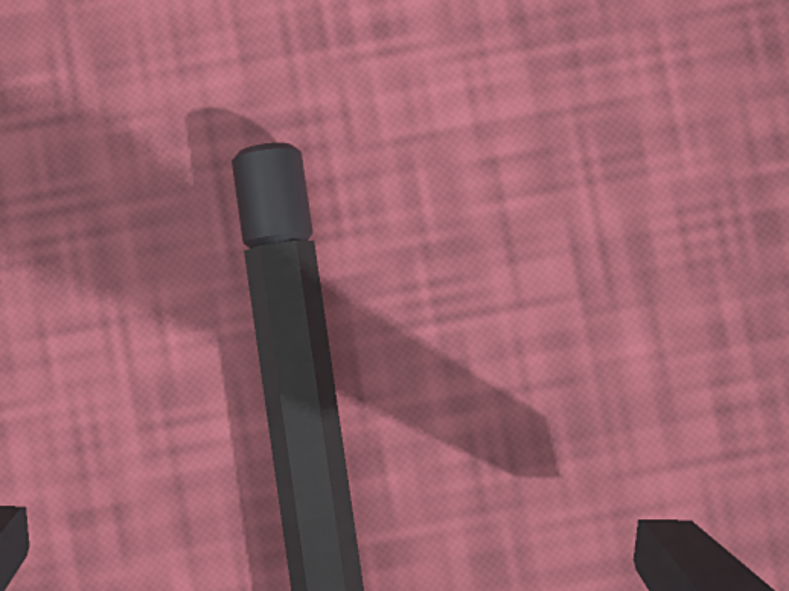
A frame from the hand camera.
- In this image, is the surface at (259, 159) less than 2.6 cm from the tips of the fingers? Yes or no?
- No.
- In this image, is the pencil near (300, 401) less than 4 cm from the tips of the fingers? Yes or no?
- Yes.
